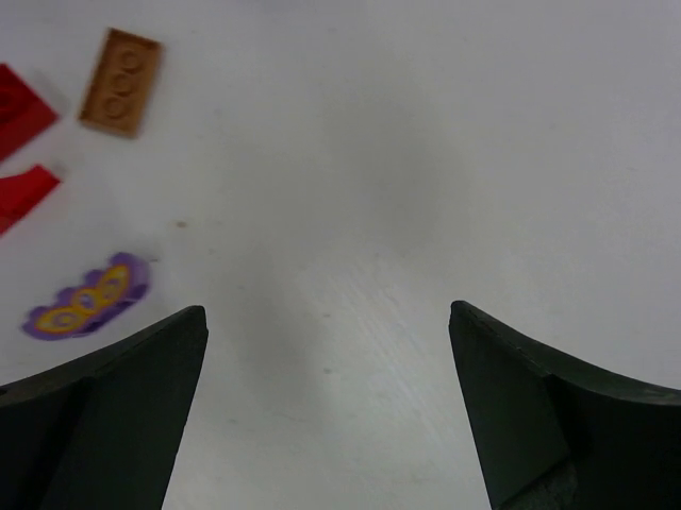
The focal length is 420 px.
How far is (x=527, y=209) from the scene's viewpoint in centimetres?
31.4

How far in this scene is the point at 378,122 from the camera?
0.975ft

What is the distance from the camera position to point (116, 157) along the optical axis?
0.257 meters

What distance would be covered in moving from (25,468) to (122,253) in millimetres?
192

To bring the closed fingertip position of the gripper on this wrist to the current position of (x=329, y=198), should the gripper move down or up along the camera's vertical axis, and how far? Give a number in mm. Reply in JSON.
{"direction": "up", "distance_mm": 59}

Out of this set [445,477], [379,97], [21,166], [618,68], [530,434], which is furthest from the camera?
[618,68]

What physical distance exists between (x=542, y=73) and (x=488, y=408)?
0.316 metres

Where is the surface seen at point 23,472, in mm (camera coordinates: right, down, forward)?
(-49, 33, 64)

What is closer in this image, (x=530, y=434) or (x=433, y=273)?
(x=530, y=434)

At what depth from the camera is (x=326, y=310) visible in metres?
0.272

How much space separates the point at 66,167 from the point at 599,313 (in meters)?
0.380

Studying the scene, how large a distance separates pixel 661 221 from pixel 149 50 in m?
0.403

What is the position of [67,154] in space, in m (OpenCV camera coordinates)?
(-0.166, -0.063, 0.251)

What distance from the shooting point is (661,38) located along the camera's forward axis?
14.42 inches

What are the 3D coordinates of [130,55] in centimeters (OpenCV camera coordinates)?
(-13.2, -12.6, 25.8)

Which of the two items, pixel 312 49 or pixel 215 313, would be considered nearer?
pixel 215 313

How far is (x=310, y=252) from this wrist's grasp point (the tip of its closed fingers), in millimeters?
129

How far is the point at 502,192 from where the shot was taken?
0.312 metres

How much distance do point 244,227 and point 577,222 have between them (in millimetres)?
250

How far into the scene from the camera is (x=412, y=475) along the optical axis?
271mm

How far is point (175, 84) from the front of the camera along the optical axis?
0.270 meters

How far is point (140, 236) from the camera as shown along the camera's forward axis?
0.834 feet

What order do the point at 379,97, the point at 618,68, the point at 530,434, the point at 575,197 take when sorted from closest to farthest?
the point at 530,434, the point at 379,97, the point at 575,197, the point at 618,68

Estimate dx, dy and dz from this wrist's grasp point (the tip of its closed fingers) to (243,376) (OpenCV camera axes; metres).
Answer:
(-0.056, 0.053, 0.107)

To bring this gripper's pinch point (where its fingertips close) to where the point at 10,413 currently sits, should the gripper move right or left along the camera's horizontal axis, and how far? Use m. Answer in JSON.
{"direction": "left", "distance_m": 0.044}

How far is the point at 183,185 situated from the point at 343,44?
0.152m
